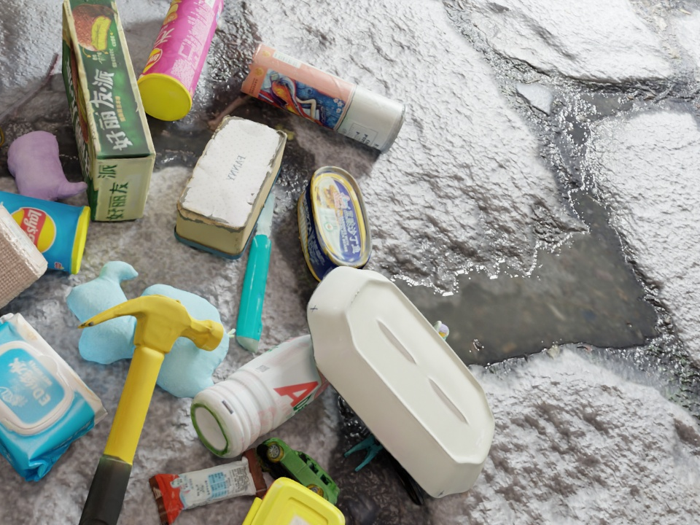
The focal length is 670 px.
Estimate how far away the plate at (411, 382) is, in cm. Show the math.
Edge pixels: (318, 283), (480, 472)
Actual size across the line of sight ≈ 25.4 cm
Size in the image = √((480 - 318)² + (472 - 283)²) = 249 px
Depth = focal length · actual size / size in the image = 670 · 25.4 / 249 = 68.3 cm
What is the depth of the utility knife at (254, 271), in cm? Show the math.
Edge pixels: (271, 191), (247, 350)
Actual size across the line of sight ≈ 18.4 cm
Size in the image = √((271 - 247)² + (350 - 191)²) = 161 px
Depth = focal length · actual size / size in the image = 670 · 18.4 / 161 = 76.6 cm
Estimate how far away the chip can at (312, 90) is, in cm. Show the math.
Edge pixels: (250, 66), (400, 129)
Actual size across the line of sight ≈ 21.8 cm
Size in the image = √((400 - 250)² + (129 - 66)²) = 163 px
Depth = focal length · actual size / size in the image = 670 · 21.8 / 163 = 89.6 cm
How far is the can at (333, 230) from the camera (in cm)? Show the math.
Edge pixels: (320, 167), (341, 266)
Actual size across the line of sight ≈ 12.1 cm
Size in the image = √((341 - 320)² + (266 - 167)²) = 101 px
Depth = focal length · actual size / size in the image = 670 · 12.1 / 101 = 80.3 cm
